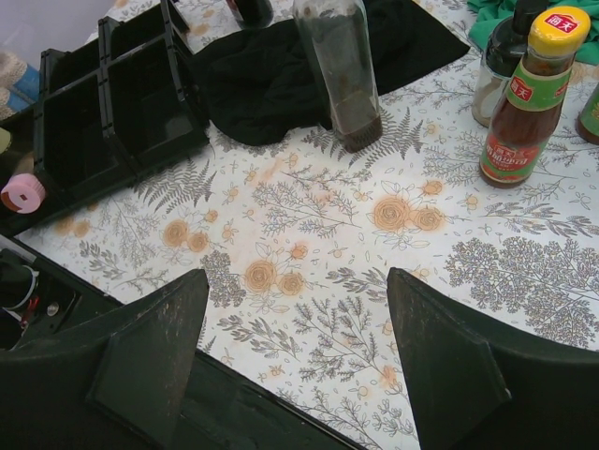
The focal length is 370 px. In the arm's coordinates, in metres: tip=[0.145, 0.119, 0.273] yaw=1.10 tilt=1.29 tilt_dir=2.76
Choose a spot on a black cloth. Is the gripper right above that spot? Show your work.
Black cloth: pixel (253, 74)
Going straight down, the gripper lands at: (375, 343)
Gap right in the image: about -0.129 m
Gap up in the image: about 0.343 m
Image right, in the arm's axes = (cos(yaw), sin(yaw)) = (cos(1.10), sin(1.10)) = (0.454, 0.891)
Image up, in the arm's axes = (-sin(yaw), cos(yaw)) = (-0.891, 0.454)
Move = gap right * image right + gap up * image up = -0.129 * (0.454, 0.891) + 0.343 * (-0.891, 0.454) = (-0.364, 0.041) m
Goal = tip + move = (0.145, 0.119) + (-0.364, 0.041) = (-0.219, 0.160) m
Length of the move = sqrt((-0.364)^2 + 0.041^2) = 0.366 m
Lined up (within 0.02 m)? 0.366 >= 0.02, so no
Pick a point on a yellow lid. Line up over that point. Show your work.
Yellow lid: pixel (560, 28)
Going straight down, the gripper lands at: (375, 343)
Gap right in the image: about 0.155 m
Gap up in the image: about 0.173 m
Image right, in the arm's axes = (cos(yaw), sin(yaw)) = (cos(1.10), sin(1.10)) = (0.454, 0.891)
Image up, in the arm's axes = (-sin(yaw), cos(yaw)) = (-0.891, 0.454)
Move = gap right * image right + gap up * image up = 0.155 * (0.454, 0.891) + 0.173 * (-0.891, 0.454) = (-0.084, 0.217) m
Goal = tip + move = (0.145, 0.119) + (-0.084, 0.217) = (0.061, 0.336) m
Length of the move = sqrt((-0.084)^2 + 0.217^2) = 0.233 m
Lined up before the move (within 0.02 m)? 0.233 >= 0.02, so no
